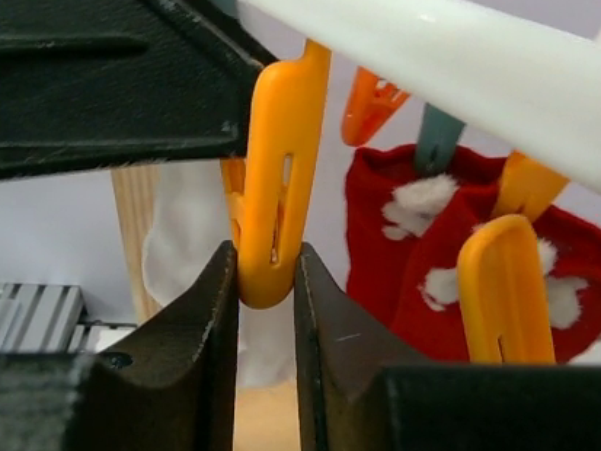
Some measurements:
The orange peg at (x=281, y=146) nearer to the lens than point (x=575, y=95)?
no
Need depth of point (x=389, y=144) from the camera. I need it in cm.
54.1 cm
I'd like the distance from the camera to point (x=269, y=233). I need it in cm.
13.1 cm
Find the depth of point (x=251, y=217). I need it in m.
0.128 m
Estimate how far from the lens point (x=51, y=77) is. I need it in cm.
11.3 cm
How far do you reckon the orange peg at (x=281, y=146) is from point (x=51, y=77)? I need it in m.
0.050 m
